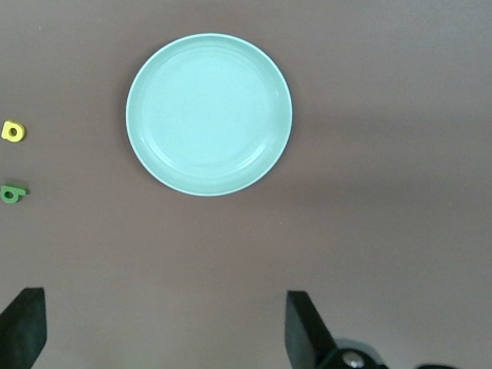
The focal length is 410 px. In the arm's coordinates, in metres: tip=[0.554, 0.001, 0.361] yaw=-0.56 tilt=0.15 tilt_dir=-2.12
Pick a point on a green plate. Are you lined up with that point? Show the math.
Green plate: pixel (208, 114)
Spot straight below the gripper: (183, 122)
Error right in the image ≈ 0.032 m
Error up in the image ≈ 0.009 m
Image right, in the arm's axes = (cos(yaw), sin(yaw)) = (cos(-0.56), sin(-0.56)) = (0.847, -0.531)
Image up, in the arm's axes = (-sin(yaw), cos(yaw)) = (0.531, 0.847)
Move = error right × image right + error up × image up = 0.032 × (0.847, -0.531) + 0.009 × (0.531, 0.847) = (0.032, -0.009) m
New position = tip + move = (0.554, 0.001) + (0.032, -0.009) = (0.586, -0.008) m
Distance to move = √(0.032² + (-0.009)²) = 0.033 m
Lined up (within 0.02 m)? 0.033 ≥ 0.02, so no
